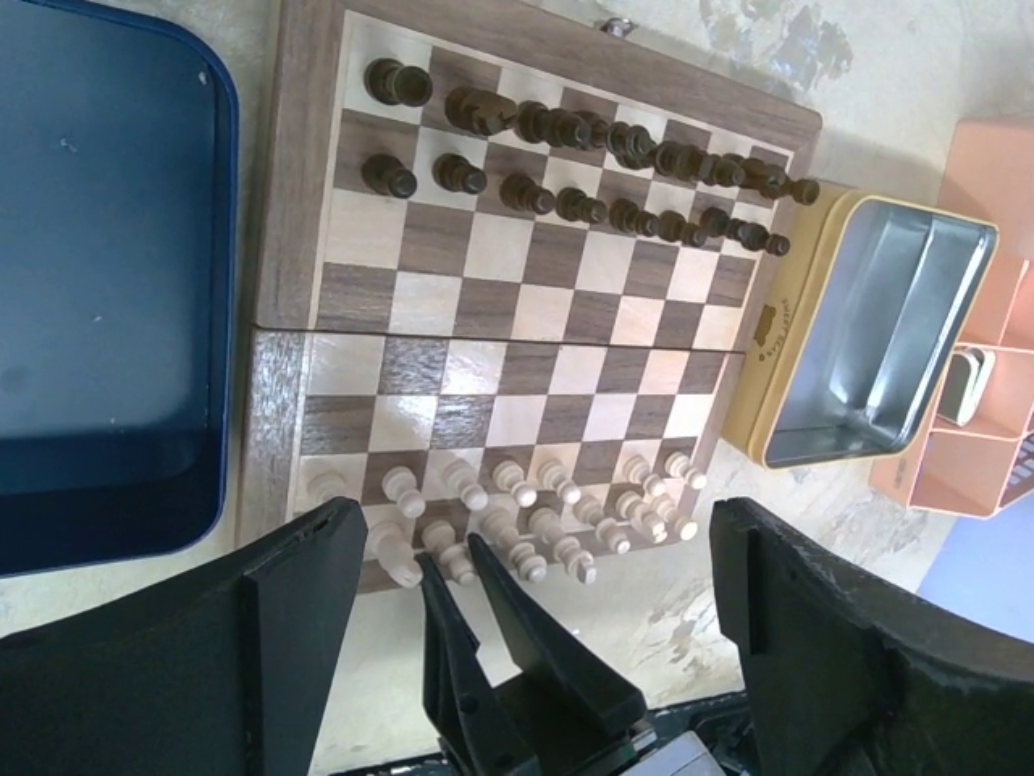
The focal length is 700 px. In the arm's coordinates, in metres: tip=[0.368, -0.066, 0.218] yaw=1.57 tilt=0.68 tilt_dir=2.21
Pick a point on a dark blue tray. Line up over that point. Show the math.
Dark blue tray: pixel (65, 104)
Where the gripper would land: (323, 296)
Error right in the image ≈ -0.070 m
Error up in the image ≈ 0.073 m
Image right, in the arm's axes = (cos(yaw), sin(yaw)) = (cos(1.57), sin(1.57)) = (0.001, 1.000)
Image up, in the arm's axes = (-sin(yaw), cos(yaw)) = (-1.000, 0.001)
Move = error right * image right + error up * image up = -0.070 * (0.001, 1.000) + 0.073 * (-1.000, 0.001) = (-0.073, -0.070) m
Goal = tip + move = (0.368, -0.066) + (-0.073, -0.070) = (0.295, -0.136) m
Distance to move = sqrt((-0.073)^2 + (-0.070)^2) = 0.101 m
Already lined up (within 0.02 m)? 0.101 >= 0.02, so no
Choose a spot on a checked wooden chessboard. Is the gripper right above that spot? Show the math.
Checked wooden chessboard: pixel (483, 332)
Where the gripper would land: (323, 296)
Error right in the image ≈ 0.070 m
Error up in the image ≈ -0.030 m
Image right, in the arm's axes = (cos(yaw), sin(yaw)) = (cos(1.57), sin(1.57)) = (0.001, 1.000)
Image up, in the arm's axes = (-sin(yaw), cos(yaw)) = (-1.000, 0.001)
Move = error right * image right + error up * image up = 0.070 * (0.001, 1.000) + (-0.030) * (-1.000, 0.001) = (0.030, 0.070) m
Goal = tip + move = (0.368, -0.066) + (0.030, 0.070) = (0.398, 0.004) m
Distance to move = sqrt(0.030^2 + 0.070^2) = 0.076 m
Lined up (within 0.02 m)? 0.076 >= 0.02, so no
